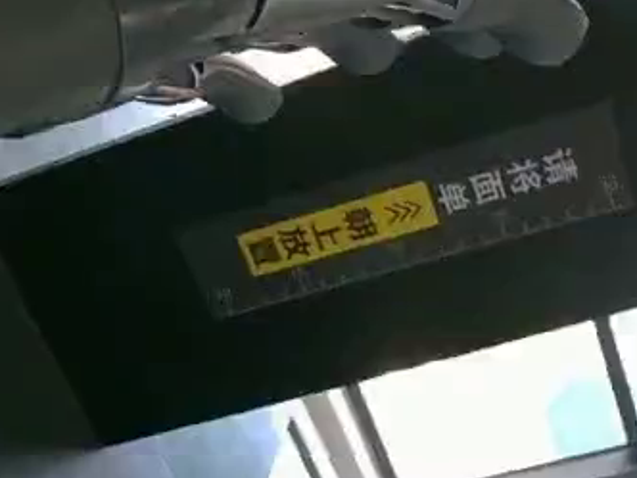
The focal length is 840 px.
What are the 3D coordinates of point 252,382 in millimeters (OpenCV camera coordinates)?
(-30, 67, 389)

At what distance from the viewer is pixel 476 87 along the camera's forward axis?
334 mm

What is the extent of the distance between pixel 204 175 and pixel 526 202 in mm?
138

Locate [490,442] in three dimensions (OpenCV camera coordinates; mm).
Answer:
(504, 596, 2383)

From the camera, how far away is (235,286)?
0.377m

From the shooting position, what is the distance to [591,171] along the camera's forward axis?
0.336 meters

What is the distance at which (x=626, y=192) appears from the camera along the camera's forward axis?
337mm

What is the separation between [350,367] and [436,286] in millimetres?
56

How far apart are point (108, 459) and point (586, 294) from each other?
9.75 inches

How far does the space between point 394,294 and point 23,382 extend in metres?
0.169

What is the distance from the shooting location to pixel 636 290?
352 millimetres

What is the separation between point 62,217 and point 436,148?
0.170 m

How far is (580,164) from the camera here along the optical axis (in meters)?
0.336

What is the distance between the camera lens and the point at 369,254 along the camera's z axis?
1.188ft

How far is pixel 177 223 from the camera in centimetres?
37.3

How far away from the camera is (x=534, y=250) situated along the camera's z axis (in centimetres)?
35.2

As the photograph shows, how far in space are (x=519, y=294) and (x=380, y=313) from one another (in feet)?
0.202

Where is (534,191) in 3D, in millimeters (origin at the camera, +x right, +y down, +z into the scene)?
(90, -20, 343)
